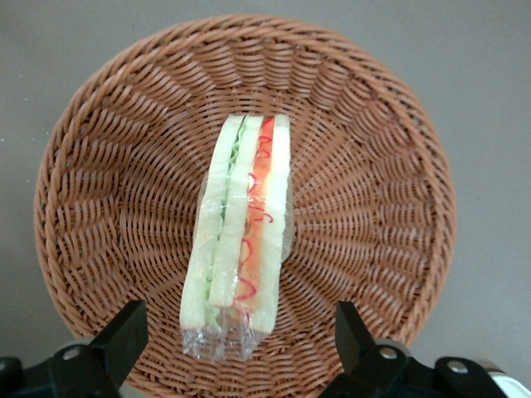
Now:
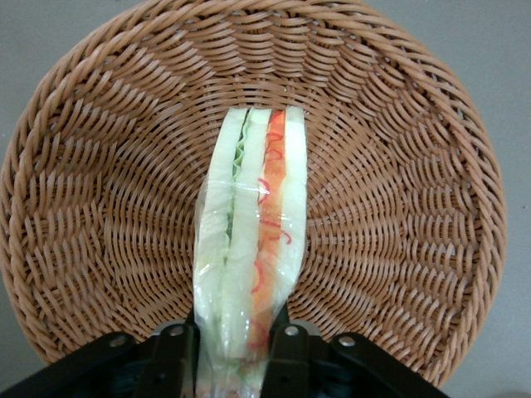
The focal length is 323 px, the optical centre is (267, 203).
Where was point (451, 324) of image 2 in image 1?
[415, 294]
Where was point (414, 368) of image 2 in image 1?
[385, 333]
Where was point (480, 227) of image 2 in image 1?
[435, 212]
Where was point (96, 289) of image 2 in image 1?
[113, 271]
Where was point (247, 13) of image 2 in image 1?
[243, 40]
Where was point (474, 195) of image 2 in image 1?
[429, 186]
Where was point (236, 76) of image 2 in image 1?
[234, 88]
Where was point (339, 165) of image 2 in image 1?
[321, 162]
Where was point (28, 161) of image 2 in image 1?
[63, 159]
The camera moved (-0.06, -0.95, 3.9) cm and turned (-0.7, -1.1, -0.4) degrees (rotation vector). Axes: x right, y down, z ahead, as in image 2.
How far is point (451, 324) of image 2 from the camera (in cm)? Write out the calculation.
In image 1: (415, 294)
Lens distortion: small
Corrected for the turn = (415, 294) rotated by (0.7, 1.1, 0.4) degrees = (421, 292)
Shift in y = 292 − 324 = -32 px
Pixels from centre = 292 − 203 = 89 px
Depth = (focal length × move down − pixels from centre × move ahead) / shift = (323 × (-0.95) − 89 × 3.9) / (-32) = (-306.85 − 347.1) / (-32) = -653.95 / (-32) = 20.4 cm
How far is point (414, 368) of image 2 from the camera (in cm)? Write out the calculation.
In image 1: (385, 333)
Lens distortion: small
Corrected for the turn = (385, 333) rotated by (0.7, 1.1, 0.4) degrees = (391, 330)
Shift in y = 330 − 368 = -38 px
Pixels from centre = 330 − 203 = 127 px
Depth = (focal length × move down − pixels from centre × move ahead) / shift = (323 × (-0.95) − 127 × 3.9) / (-38) = (-306.85 − 495.3) / (-38) = -802.15 / (-38) = 21.1 cm
